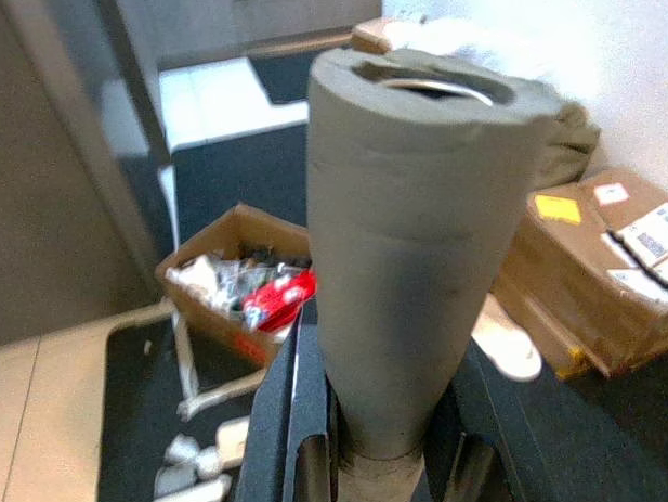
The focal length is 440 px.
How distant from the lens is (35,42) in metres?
0.772

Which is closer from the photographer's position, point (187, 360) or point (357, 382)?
point (357, 382)

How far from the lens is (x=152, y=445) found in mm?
949

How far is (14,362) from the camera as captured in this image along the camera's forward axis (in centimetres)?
112.7

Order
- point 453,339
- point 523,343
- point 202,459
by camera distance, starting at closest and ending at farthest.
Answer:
1. point 453,339
2. point 202,459
3. point 523,343

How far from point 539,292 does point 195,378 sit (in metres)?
0.835

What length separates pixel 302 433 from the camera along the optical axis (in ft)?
0.214

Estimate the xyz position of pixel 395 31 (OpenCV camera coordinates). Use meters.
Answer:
(0.194, -0.688, 1.363)

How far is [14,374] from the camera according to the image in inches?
43.38

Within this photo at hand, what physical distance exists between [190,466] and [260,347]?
27.1cm

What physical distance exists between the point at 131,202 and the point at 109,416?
0.493 meters

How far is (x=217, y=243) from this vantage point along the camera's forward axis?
1.232 m

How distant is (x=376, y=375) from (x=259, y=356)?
0.986m

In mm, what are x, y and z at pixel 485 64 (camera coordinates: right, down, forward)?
(418, -514, 1195)

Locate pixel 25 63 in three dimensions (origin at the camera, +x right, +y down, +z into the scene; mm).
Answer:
(-561, -341, 789)

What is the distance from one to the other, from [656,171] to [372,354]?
1.170 m

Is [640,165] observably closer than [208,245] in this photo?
Yes

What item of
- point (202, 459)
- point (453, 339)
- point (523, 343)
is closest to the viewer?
point (453, 339)

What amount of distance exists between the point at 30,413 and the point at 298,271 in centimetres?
70.1

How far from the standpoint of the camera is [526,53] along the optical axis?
114.0 cm

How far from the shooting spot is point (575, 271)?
88.5 centimetres

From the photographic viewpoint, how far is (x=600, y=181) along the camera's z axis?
3.353ft

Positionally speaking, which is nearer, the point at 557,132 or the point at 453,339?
the point at 453,339
